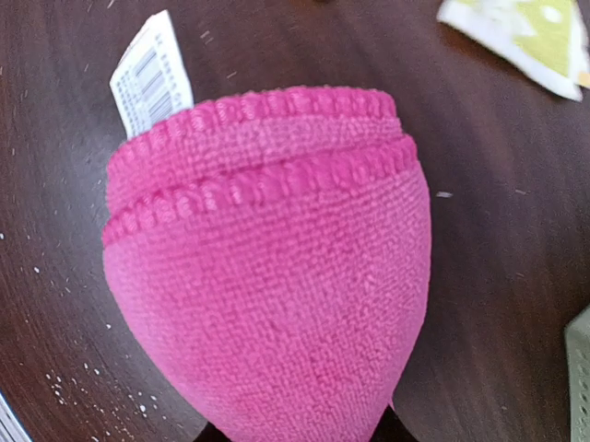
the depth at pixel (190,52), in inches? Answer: around 6.1 in
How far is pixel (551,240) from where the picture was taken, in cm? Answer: around 15.3 cm
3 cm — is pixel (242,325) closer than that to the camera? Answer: no
